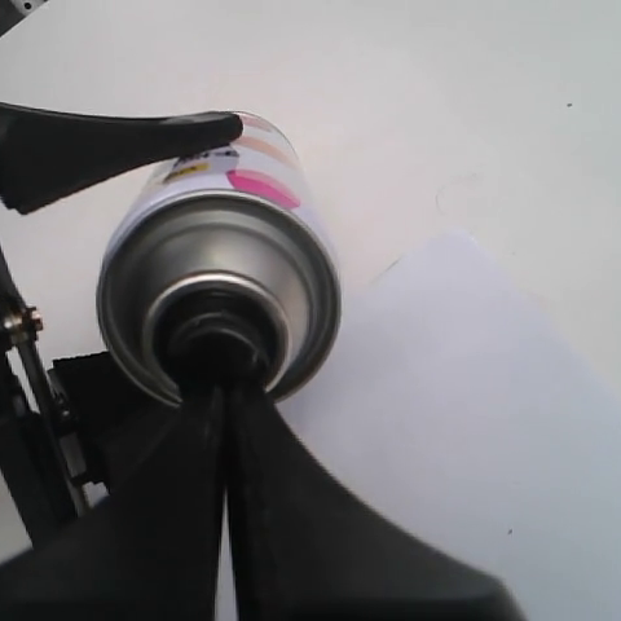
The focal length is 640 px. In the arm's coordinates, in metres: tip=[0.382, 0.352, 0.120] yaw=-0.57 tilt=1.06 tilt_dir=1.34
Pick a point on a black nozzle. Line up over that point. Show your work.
Black nozzle: at (217, 339)
Going straight down, the gripper lands at: (421, 586)
Gap right in the picture ≈ 0.002 m
Gap up in the picture ≈ 0.024 m
Picture right, in the arm's axes = (cos(yaw), sin(yaw)) = (cos(-0.57), sin(-0.57)) = (0.842, -0.540)
Picture up, in the arm's axes = (-sin(yaw), cos(yaw)) = (0.540, 0.842)
Move = gap right × picture right + gap up × picture up = 0.002 × (0.842, -0.540) + 0.024 × (0.540, 0.842) = (0.015, 0.019) m
New position = tip + move = (0.382, 0.352) + (0.015, 0.019) = (0.397, 0.371) m
Length of the move = √(0.015² + 0.019²) = 0.024 m
Lined up already (within 0.02 m)? 0.024 ≥ 0.02, so no
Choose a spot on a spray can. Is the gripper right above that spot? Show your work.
Spray can: at (232, 247)
Going straight down, the gripper lands at: (421, 586)
Gap right in the picture ≈ 0.006 m, after correcting for the viewing angle (in raw pixels, the point is left of the landing spot)
Gap up in the picture ≈ 0.045 m
Picture right, in the arm's axes = (cos(yaw), sin(yaw)) = (cos(-0.57), sin(-0.57)) = (0.842, -0.540)
Picture up, in the arm's axes = (-sin(yaw), cos(yaw)) = (0.540, 0.842)
Move = gap right × picture right + gap up × picture up = 0.006 × (0.842, -0.540) + 0.045 × (0.540, 0.842) = (0.029, 0.035) m
New position = tip + move = (0.382, 0.352) + (0.029, 0.035) = (0.411, 0.387) m
Length of the move = √(0.029² + 0.035²) = 0.045 m
Lined up (within 0.02 m)? 0.045 ≥ 0.02, so no
